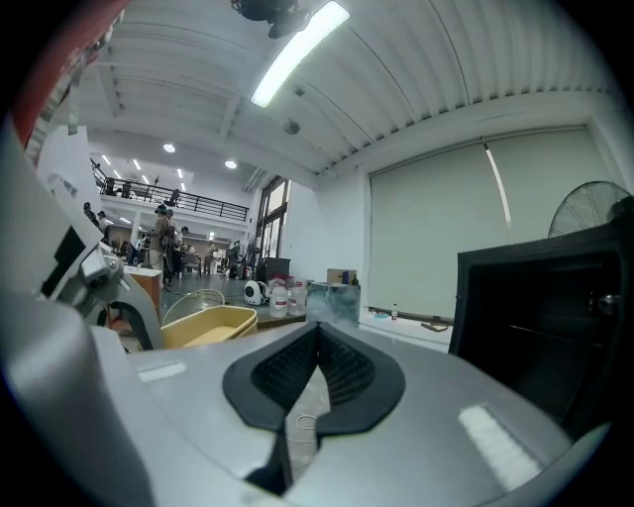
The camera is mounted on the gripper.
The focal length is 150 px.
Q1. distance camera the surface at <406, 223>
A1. Somewhere near 176.2 cm.

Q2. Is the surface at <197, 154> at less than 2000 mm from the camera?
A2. no

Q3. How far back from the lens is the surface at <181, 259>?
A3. About 305.8 cm.

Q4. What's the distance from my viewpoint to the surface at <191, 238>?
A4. Estimated at 477.9 cm.

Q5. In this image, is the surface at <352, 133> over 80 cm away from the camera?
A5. yes

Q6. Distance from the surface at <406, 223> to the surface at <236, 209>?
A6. Just about 617.7 cm.

